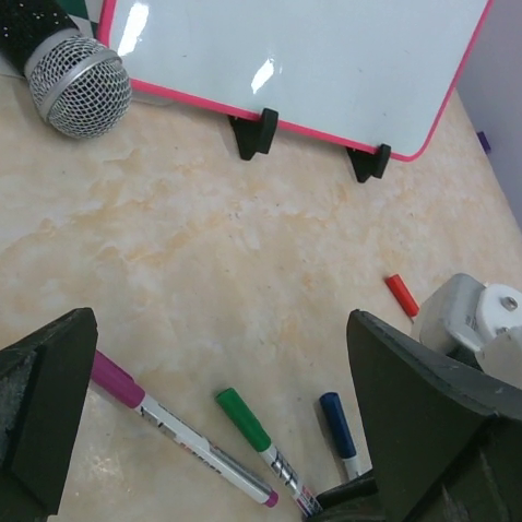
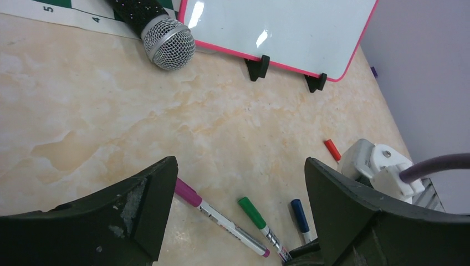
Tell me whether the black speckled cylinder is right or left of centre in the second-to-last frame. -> left
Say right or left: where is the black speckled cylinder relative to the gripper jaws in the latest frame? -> left
